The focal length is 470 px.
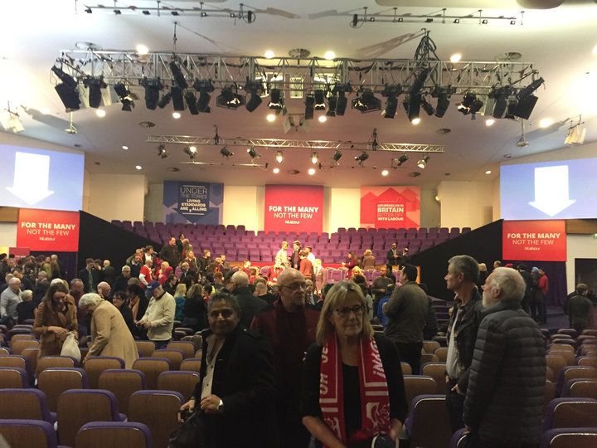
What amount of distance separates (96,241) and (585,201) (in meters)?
14.0

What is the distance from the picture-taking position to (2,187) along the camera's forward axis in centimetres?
1308

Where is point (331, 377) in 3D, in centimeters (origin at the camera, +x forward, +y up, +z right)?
(172, -56, 12)

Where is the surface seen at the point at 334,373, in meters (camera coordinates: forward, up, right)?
(1.73, -0.55, 0.13)

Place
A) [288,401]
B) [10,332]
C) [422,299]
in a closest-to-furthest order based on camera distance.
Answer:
[288,401] → [422,299] → [10,332]

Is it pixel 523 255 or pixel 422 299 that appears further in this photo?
pixel 523 255

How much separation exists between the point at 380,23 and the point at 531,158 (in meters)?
9.51

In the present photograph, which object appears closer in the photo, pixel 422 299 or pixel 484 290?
pixel 484 290

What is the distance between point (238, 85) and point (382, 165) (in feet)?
26.4

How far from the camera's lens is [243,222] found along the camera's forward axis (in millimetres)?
18984

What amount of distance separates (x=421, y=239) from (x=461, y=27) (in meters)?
9.80

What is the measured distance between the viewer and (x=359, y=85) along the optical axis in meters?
8.29

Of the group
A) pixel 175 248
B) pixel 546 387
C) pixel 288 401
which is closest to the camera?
pixel 288 401

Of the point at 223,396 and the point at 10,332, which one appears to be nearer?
the point at 223,396

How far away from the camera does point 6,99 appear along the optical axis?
1064cm

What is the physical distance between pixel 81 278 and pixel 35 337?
203 inches

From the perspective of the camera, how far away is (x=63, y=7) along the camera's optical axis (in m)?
6.76

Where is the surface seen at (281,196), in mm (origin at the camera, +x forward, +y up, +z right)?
(18578, 1098, -672)

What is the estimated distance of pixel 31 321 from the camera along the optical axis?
6941 millimetres

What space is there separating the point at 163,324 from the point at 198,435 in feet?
12.5

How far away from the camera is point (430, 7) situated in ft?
21.6

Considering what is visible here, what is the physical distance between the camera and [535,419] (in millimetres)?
2041

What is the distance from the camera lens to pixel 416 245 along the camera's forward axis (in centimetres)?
1578
